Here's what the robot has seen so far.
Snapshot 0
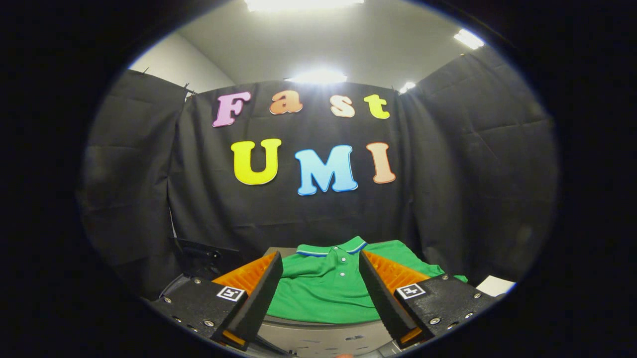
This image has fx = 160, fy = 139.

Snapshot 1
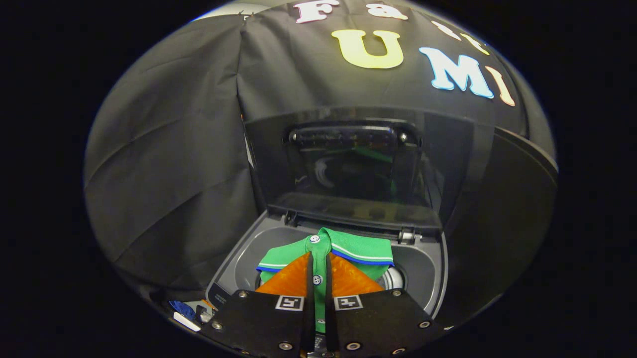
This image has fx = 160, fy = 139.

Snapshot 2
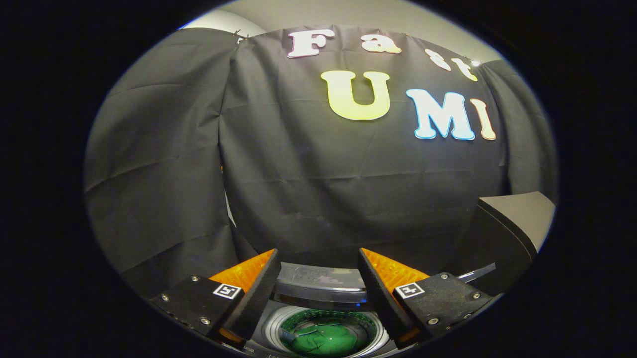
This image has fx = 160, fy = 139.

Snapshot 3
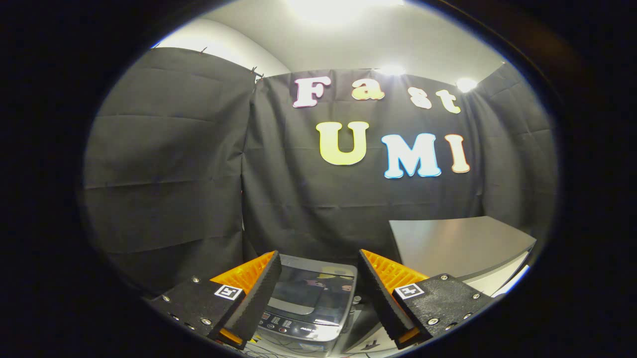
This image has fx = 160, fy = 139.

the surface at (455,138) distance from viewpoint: 74.7 cm
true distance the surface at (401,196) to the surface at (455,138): 59.6 cm
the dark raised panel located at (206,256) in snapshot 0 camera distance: 37.3 cm
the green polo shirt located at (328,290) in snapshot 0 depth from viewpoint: 21.1 cm
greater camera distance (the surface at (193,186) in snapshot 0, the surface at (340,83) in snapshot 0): the surface at (340,83) in snapshot 0
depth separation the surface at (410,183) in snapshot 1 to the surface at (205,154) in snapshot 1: 28.4 cm
